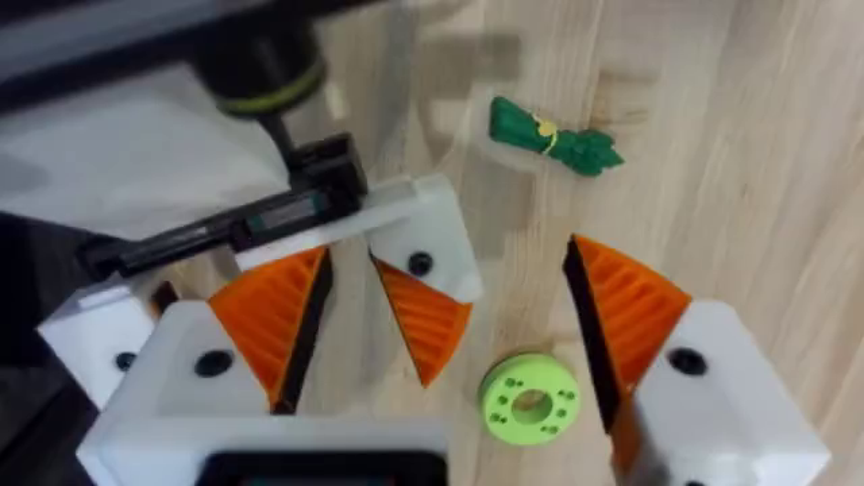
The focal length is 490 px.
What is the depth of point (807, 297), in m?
0.453
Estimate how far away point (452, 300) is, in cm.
21.9
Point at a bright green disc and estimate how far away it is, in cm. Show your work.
Pixel: (529, 389)
Opposite edges: (481, 409), (577, 388)
Span in pixels = √((577 - 481)² + (409 - 388)²) = 98 px
Physical span ≈ 8.7 cm
Depth = focal length · physical span / span in pixels = 490 · 8.7 / 98 = 43.5 cm
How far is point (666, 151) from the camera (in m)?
0.390
